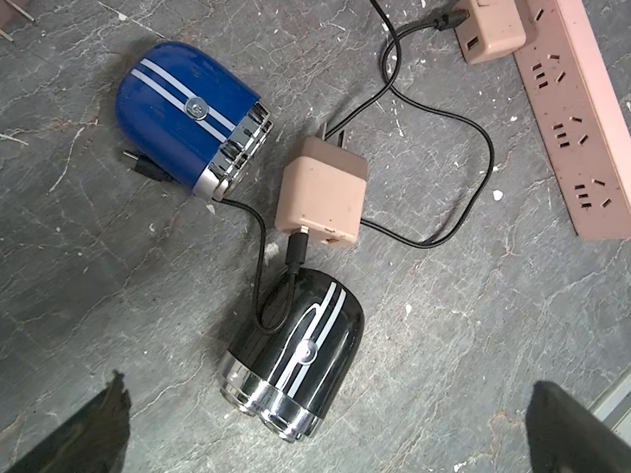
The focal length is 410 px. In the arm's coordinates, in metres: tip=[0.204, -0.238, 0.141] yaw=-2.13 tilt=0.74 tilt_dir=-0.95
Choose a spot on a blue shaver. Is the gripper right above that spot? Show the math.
Blue shaver: pixel (189, 119)
Spot straight below the gripper: (258, 344)
Offset right in the picture ≈ -0.036 m
Offset up in the picture ≈ 0.095 m
Picture right, in the arm's axes = (cos(yaw), sin(yaw)) = (cos(-2.13), sin(-2.13)) = (-0.531, -0.848)
Picture up, in the arm's axes = (-sin(yaw), cos(yaw)) = (0.848, -0.531)
Move = offset right × picture right + offset up × picture up = -0.036 × (-0.531, -0.848) + 0.095 × (0.848, -0.531) = (0.100, -0.020) m
Target = tip + move = (0.204, -0.238) + (0.100, -0.020) = (0.304, -0.258) m
Distance to move = √(0.100² + (-0.020)²) = 0.102 m
Lined up (within 0.02 m)? 0.102 ≥ 0.02, so no
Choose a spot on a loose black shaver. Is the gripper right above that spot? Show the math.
Loose black shaver: pixel (295, 352)
Spot straight below the gripper: (258, 344)
Offset right in the picture ≈ 0.017 m
Offset up in the picture ≈ -0.004 m
Picture right, in the arm's axes = (cos(yaw), sin(yaw)) = (cos(-2.13), sin(-2.13)) = (-0.531, -0.848)
Picture up, in the arm's axes = (-sin(yaw), cos(yaw)) = (0.848, -0.531)
Move = offset right × picture right + offset up × picture up = 0.017 × (-0.531, -0.848) + (-0.004) × (0.848, -0.531) = (-0.012, -0.012) m
Target = tip + move = (0.204, -0.238) + (-0.012, -0.012) = (0.192, -0.250) m
Distance to move = √((-0.012)² + (-0.012)²) = 0.017 m
Lined up (within 0.02 m)? 0.017 < 0.02, so yes
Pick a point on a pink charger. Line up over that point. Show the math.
Pink charger: pixel (322, 200)
Spot straight below the gripper: (258, 344)
Offset right in the picture ≈ 0.029 m
Offset up in the picture ≈ 0.062 m
Picture right, in the arm's axes = (cos(yaw), sin(yaw)) = (cos(-2.13), sin(-2.13)) = (-0.531, -0.848)
Picture up, in the arm's axes = (-sin(yaw), cos(yaw)) = (0.848, -0.531)
Move = offset right × picture right + offset up × picture up = 0.029 × (-0.531, -0.848) + 0.062 × (0.848, -0.531) = (0.037, -0.058) m
Target = tip + move = (0.204, -0.238) + (0.037, -0.058) = (0.241, -0.296) m
Distance to move = √(0.037² + (-0.058)²) = 0.069 m
Lined up to begin with (within 0.02 m)? 0.069 ≥ 0.02, so no
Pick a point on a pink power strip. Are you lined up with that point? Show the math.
Pink power strip: pixel (567, 86)
Spot straight below the gripper: (258, 344)
Offset right in the picture ≈ 0.200 m
Offset up in the picture ≈ 0.143 m
Picture right, in the arm's axes = (cos(yaw), sin(yaw)) = (cos(-2.13), sin(-2.13)) = (-0.531, -0.848)
Picture up, in the arm's axes = (-sin(yaw), cos(yaw)) = (0.848, -0.531)
Move = offset right × picture right + offset up × picture up = 0.200 × (-0.531, -0.848) + 0.143 × (0.848, -0.531) = (0.015, -0.246) m
Target = tip + move = (0.204, -0.238) + (0.015, -0.246) = (0.219, -0.484) m
Distance to move = √(0.015² + (-0.246)²) = 0.246 m
Lined up (within 0.02 m)? 0.246 ≥ 0.02, so no
